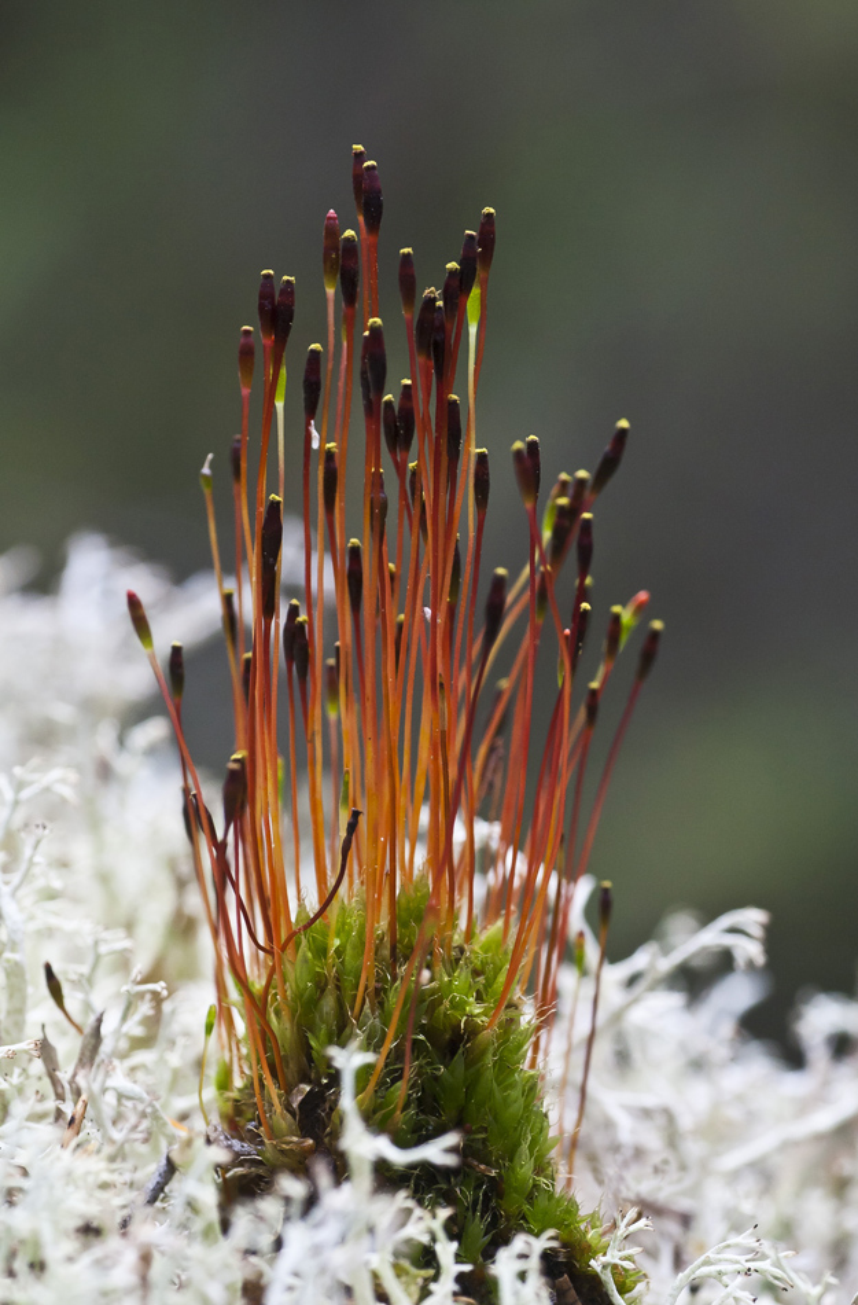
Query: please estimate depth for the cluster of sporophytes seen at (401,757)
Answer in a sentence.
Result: The cluster of sporophytes seen at (401,757) sits 4.7 cm from the camera.
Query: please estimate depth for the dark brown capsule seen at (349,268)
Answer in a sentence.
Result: The dark brown capsule seen at (349,268) sits 4.4 cm from the camera.
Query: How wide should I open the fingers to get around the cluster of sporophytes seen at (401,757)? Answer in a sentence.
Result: The span of the cluster of sporophytes seen at (401,757) from edge to edge is 1.4 cm.
